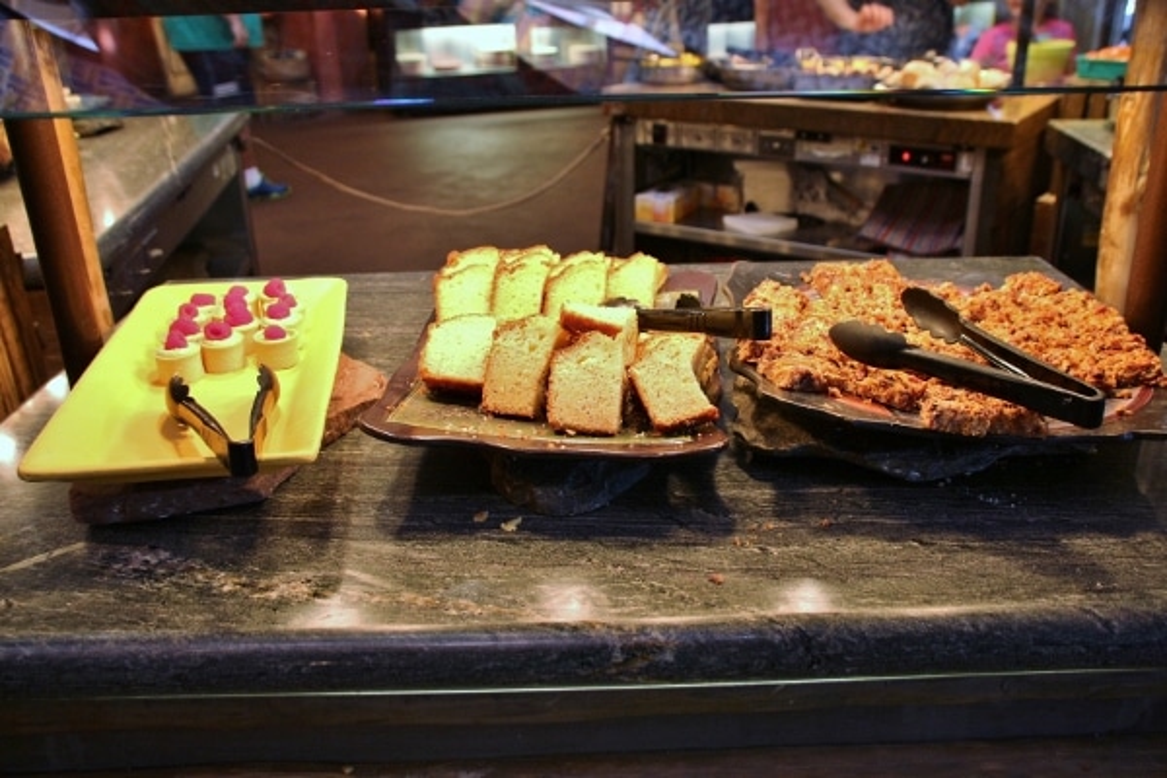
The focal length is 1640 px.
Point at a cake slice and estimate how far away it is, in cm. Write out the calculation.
Location: (520, 366)
Edges: (502, 415), (539, 316)
Apparent size = √((539 - 502)² + (415 - 316)²) = 106 px
Real size ≈ 10.0 cm
Distance from the camera = focal length · real size / apparent size = 1640 · 10.0 / 106 = 154.7 cm
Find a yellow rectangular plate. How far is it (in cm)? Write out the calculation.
Location: (142, 423)
Edges: (18, 469), (341, 337)
Apparent size = √((341 - 18)² + (469 - 337)²) = 349 px
Real size ≈ 33.3 cm
Distance from the camera = focal length · real size / apparent size = 1640 · 33.3 / 349 = 156.5 cm
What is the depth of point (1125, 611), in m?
1.36
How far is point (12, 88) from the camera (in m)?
1.49
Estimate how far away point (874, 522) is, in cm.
148.7
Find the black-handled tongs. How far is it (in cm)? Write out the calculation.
Location: (971, 374)
Edges: (843, 321), (1105, 407)
Apparent size = √((1105 - 843)² + (407 - 321)²) = 276 px
Real size ≈ 24.7 cm
Distance from the camera = focal length · real size / apparent size = 1640 · 24.7 / 276 = 146.8 cm
